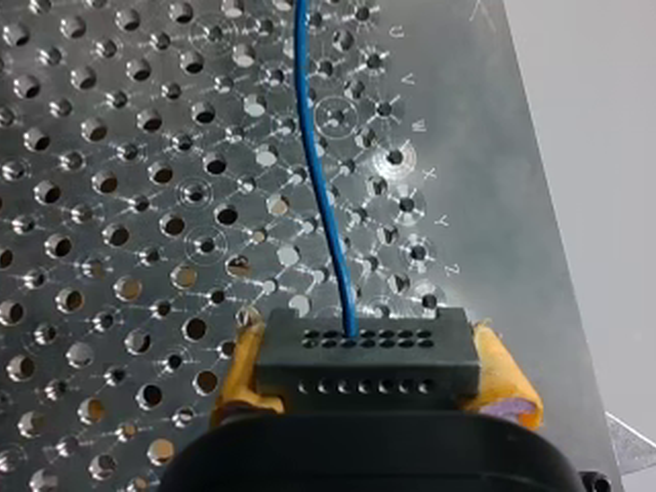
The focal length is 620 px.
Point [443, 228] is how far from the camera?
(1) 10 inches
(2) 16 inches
(1) 10 inches

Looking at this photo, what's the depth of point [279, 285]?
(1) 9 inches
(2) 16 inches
(1) 9 inches

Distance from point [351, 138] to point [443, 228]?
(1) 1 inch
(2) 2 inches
(2) 2 inches

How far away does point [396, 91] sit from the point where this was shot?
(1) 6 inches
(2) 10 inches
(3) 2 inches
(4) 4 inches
(2) 10 inches

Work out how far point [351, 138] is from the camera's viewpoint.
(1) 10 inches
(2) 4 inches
(1) 10 inches

